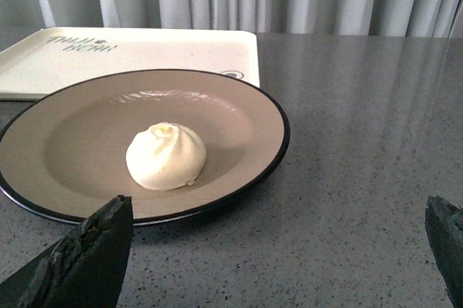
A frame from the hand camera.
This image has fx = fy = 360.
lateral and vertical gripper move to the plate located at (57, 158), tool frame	Left by 15.3 cm / down by 9.2 cm
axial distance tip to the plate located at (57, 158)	15.3 cm
